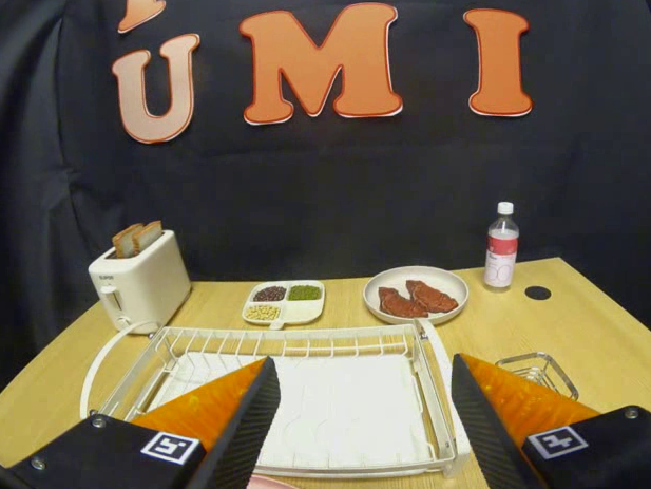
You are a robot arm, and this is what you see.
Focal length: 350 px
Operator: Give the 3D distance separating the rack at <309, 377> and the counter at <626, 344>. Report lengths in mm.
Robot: About 482 mm
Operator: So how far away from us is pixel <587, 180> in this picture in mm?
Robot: About 660 mm
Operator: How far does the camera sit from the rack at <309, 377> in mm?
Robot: About 444 mm
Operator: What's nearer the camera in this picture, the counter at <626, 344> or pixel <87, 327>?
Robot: The counter at <626, 344>
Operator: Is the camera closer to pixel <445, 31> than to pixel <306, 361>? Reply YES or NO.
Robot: NO
